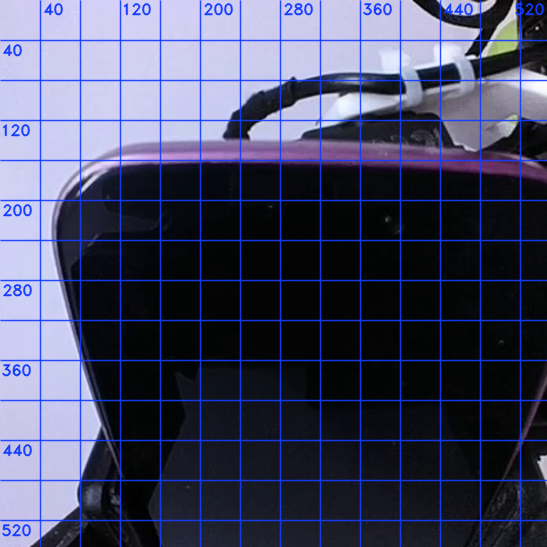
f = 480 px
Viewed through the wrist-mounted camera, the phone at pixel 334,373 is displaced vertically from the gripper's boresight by 46 mm up.
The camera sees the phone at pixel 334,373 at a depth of 70 mm.
